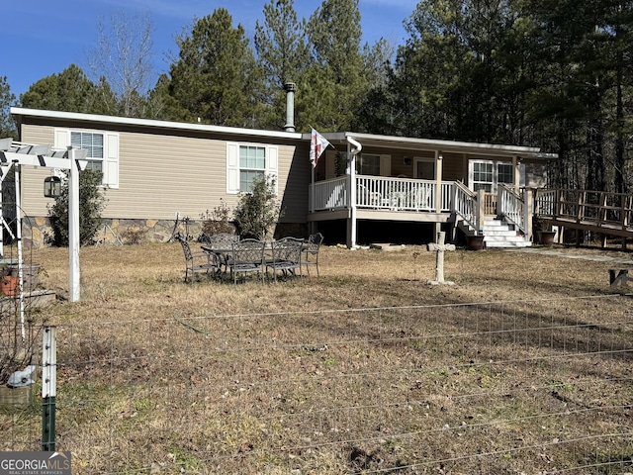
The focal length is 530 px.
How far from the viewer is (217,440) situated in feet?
10.1

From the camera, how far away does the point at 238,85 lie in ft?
78.8

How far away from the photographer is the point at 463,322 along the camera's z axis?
19.0 feet

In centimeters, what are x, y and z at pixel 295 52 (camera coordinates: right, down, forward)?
(-121, -1047, 3012)

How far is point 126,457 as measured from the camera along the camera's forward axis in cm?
288

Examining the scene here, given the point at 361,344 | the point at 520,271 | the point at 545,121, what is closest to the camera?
the point at 361,344

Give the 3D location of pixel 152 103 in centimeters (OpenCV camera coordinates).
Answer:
(-815, -667, 2644)

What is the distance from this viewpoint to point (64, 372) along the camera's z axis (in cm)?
419

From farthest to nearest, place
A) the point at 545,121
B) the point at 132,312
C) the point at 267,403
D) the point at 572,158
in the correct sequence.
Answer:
1. the point at 572,158
2. the point at 545,121
3. the point at 132,312
4. the point at 267,403

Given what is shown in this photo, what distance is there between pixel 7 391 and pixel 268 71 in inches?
1124

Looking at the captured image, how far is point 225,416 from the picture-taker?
134 inches

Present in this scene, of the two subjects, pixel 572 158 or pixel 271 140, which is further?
pixel 572 158

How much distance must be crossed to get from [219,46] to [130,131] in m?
11.4

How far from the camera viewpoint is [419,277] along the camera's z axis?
30.2 ft

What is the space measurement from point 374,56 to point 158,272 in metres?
28.6

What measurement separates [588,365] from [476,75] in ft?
69.4

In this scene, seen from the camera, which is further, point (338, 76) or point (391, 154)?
point (338, 76)

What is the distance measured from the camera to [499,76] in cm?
2314

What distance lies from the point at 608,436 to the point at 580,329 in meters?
2.67

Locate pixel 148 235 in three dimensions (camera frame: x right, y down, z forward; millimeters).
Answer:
(-4710, -69, 14914)

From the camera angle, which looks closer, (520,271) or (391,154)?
(520,271)

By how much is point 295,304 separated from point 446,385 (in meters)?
3.00

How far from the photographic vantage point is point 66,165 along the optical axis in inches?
268
